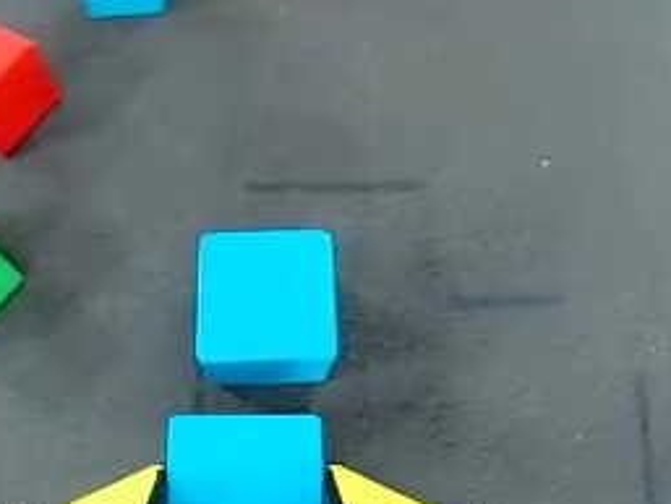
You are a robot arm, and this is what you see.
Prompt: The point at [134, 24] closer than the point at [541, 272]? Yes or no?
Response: No.

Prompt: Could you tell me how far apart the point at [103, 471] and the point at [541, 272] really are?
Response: 136 millimeters.

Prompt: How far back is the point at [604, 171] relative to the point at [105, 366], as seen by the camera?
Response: 41 millimeters.

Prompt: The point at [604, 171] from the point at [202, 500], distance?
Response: 165 millimeters.

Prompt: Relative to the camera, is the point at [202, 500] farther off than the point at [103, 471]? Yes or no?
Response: No.

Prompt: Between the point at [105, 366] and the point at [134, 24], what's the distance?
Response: 129 millimeters.

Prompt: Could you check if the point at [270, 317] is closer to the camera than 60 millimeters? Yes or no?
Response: No.

